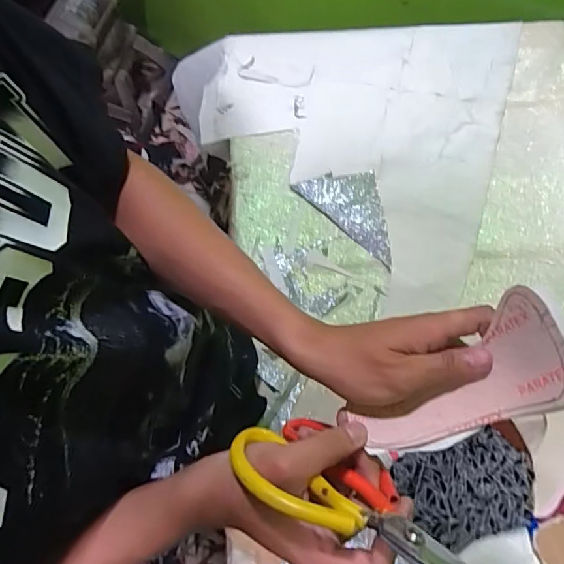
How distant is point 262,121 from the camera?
776 mm

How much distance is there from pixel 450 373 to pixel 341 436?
0.279 ft

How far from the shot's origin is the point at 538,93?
0.759 m

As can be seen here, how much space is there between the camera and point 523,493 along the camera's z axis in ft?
1.897

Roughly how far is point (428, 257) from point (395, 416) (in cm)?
45.0

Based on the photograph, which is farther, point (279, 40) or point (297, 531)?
point (279, 40)

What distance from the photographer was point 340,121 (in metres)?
0.770

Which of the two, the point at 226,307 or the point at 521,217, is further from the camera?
the point at 521,217

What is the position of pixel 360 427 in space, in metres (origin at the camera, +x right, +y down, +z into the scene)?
(0.055, 0.100, 0.326)

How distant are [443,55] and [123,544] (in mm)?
829

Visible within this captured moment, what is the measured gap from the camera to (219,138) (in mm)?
791

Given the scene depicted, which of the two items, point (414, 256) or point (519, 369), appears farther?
point (414, 256)

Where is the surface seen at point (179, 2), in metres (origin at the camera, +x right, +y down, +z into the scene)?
(-0.309, -0.853, 1.364)

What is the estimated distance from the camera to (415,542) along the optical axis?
0.892ft

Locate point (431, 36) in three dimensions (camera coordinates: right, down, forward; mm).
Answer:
(268, -439, 789)

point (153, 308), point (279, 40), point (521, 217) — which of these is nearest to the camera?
point (153, 308)

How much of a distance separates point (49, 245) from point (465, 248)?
0.629 meters

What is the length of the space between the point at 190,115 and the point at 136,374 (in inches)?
32.49

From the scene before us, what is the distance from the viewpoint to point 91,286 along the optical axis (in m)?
0.306

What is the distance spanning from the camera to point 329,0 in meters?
1.142

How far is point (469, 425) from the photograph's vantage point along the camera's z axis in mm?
312

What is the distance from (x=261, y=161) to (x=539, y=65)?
51.3cm

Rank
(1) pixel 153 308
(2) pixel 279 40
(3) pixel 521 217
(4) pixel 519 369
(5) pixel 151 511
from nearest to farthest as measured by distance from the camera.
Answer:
(4) pixel 519 369
(5) pixel 151 511
(1) pixel 153 308
(3) pixel 521 217
(2) pixel 279 40
